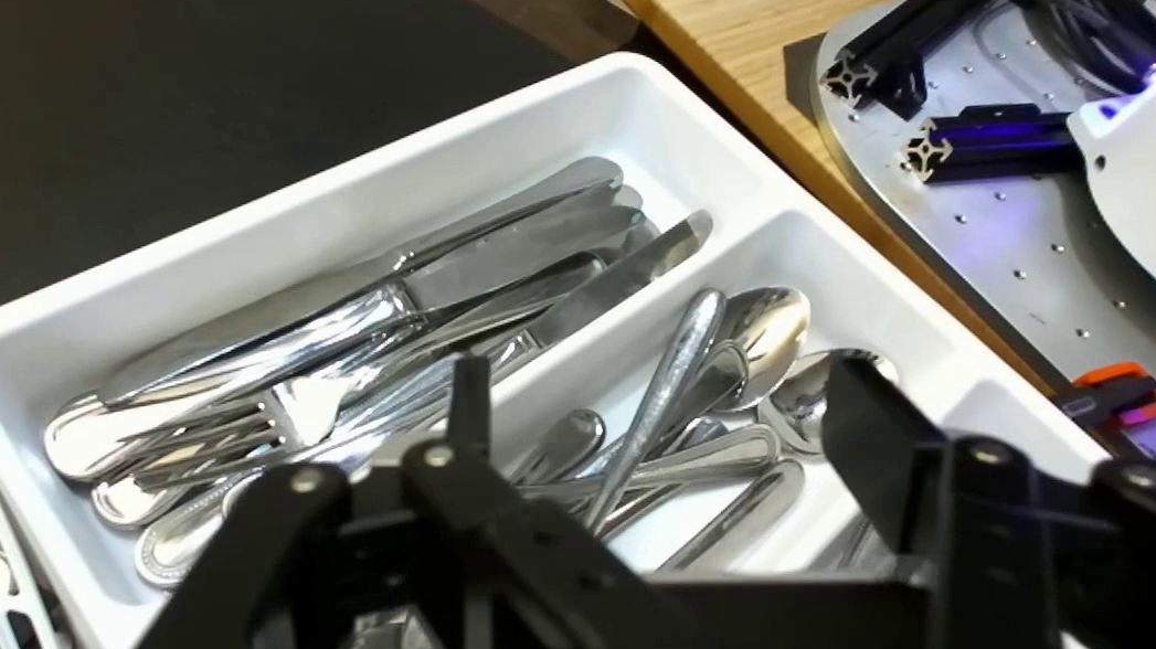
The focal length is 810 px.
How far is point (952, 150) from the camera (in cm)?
41.6
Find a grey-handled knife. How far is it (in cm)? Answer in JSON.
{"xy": [234, 331], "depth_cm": 26.2}
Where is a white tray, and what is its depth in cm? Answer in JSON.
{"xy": [23, 357], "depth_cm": 22.3}
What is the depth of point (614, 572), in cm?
8.9
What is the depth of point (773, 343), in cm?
30.1
